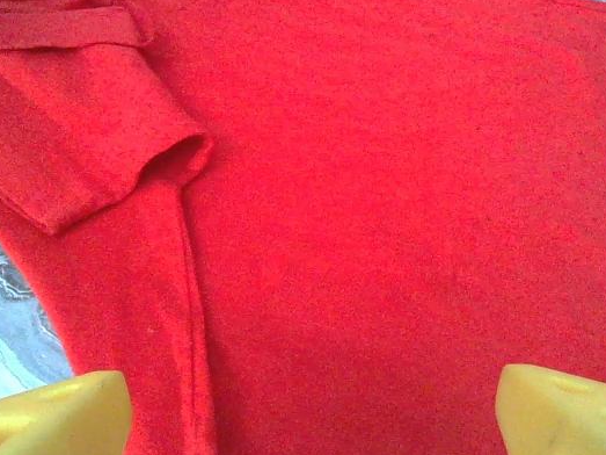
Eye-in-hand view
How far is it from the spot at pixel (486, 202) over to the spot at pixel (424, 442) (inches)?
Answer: 5.2
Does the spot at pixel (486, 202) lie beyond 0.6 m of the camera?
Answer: no
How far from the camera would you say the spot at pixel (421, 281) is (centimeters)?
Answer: 21.8
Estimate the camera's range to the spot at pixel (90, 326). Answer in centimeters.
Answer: 19.9
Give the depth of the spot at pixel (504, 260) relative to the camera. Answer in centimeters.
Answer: 22.6
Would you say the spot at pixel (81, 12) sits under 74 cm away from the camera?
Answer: yes
